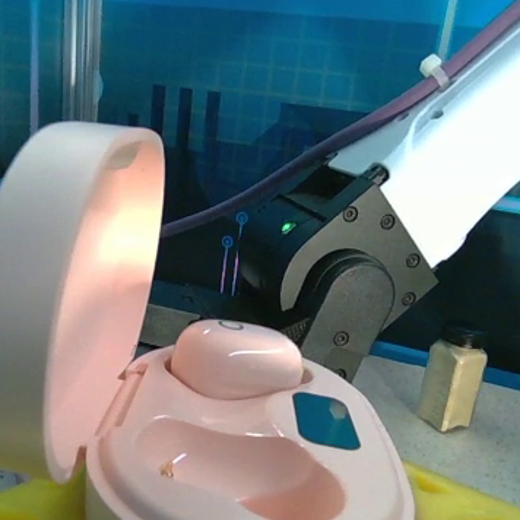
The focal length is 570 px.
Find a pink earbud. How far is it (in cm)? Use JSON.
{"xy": [228, 360], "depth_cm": 7.9}
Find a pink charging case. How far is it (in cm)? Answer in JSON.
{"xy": [247, 516], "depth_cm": 5.6}
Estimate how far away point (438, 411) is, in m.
0.56
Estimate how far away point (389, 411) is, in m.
0.60
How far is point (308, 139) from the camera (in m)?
0.77
